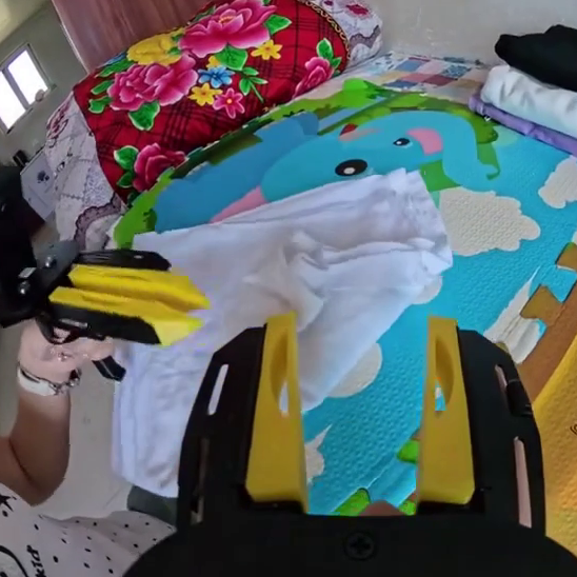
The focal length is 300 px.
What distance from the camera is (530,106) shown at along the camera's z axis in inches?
11.26

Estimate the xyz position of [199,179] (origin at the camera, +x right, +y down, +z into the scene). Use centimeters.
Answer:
(-17.3, -20.4, 54.3)

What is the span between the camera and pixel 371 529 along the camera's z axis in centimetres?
4.2

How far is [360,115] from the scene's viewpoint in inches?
20.25

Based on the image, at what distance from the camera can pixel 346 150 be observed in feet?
1.452

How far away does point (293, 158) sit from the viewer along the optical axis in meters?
0.476

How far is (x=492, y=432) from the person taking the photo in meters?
0.056

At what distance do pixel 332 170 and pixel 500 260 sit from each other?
273mm

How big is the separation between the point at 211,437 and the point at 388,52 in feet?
3.603

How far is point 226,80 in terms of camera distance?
0.608 m

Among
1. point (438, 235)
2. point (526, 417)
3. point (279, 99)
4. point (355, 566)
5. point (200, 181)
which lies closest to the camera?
point (355, 566)

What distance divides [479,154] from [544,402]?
350mm

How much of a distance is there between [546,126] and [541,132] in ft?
0.069

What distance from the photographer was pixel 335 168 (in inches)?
16.42

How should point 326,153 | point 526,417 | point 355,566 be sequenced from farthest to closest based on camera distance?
point 326,153
point 526,417
point 355,566

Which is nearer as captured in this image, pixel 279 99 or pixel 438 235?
pixel 438 235

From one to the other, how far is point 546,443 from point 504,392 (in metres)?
0.148

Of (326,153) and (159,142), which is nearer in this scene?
(326,153)

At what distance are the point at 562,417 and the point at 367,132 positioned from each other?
49.1 cm

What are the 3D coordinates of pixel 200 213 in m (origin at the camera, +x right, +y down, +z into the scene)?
(-0.143, -0.120, 0.470)

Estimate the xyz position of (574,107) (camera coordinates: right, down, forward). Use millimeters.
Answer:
(355, -262, 229)

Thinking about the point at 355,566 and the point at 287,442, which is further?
the point at 287,442

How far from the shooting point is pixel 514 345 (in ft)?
0.596
